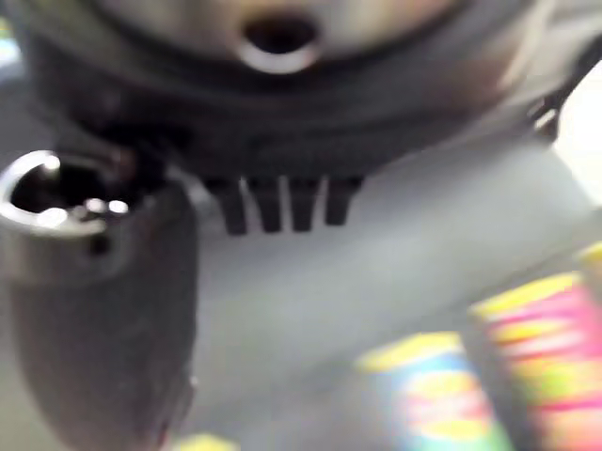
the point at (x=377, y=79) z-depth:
0.050 m
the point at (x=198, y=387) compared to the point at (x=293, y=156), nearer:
The point at (x=293, y=156)
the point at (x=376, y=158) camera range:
0.066 m
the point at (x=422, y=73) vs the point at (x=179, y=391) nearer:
The point at (x=422, y=73)
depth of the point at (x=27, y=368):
0.066 m
